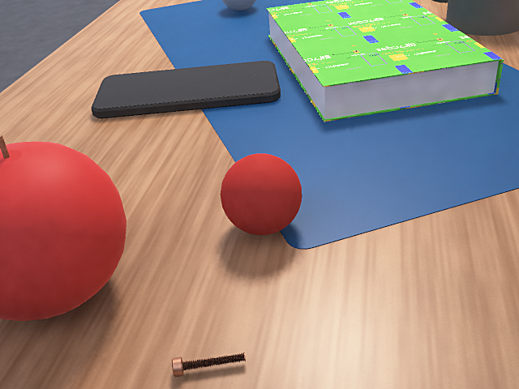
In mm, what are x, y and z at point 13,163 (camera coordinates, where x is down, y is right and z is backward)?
(-13, -102, -243)

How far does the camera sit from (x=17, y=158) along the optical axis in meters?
0.245

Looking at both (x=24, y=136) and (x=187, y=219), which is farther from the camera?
(x=24, y=136)

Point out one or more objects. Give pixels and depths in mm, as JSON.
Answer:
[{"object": "ball", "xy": [261, 194], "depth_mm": 286}, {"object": "book", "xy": [379, 57], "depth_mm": 437}]

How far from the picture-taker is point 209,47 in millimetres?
563

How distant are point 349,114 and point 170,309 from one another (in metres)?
0.213

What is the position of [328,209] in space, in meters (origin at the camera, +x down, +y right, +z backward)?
(0.008, 0.039, -0.328)

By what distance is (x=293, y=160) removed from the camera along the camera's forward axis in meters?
0.376

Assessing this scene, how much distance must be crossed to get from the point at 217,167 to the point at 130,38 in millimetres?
290

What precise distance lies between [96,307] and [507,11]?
0.442 metres

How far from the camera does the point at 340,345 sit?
0.247 metres

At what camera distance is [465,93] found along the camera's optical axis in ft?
1.406

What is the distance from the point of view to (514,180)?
1.109 feet

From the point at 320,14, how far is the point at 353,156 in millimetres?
210

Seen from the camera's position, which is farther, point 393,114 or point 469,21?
point 469,21

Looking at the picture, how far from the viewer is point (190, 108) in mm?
447

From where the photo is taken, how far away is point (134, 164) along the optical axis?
38.8 centimetres

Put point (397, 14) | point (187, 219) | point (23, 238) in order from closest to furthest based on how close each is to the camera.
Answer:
point (23, 238)
point (187, 219)
point (397, 14)
